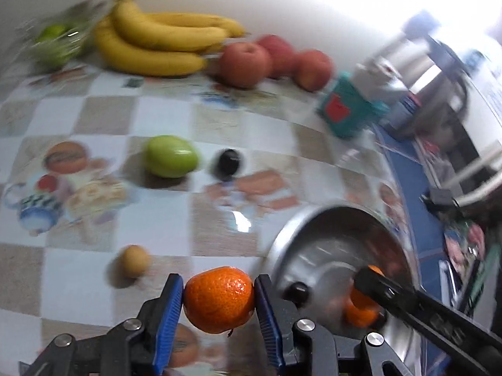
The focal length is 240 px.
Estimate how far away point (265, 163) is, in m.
0.263
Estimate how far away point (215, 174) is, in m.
0.241
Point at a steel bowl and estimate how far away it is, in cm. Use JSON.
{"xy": [324, 222], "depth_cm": 23.4}
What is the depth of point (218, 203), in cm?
23.0
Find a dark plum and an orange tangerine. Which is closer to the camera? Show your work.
Dark plum: at (229, 164), depth ≈ 22.8 cm
Orange tangerine: at (217, 303), depth ≈ 10.5 cm
Compare the depths: 10.5 < 22.8
Answer: orange tangerine
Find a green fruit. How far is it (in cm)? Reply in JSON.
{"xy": [171, 156], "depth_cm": 19.9}
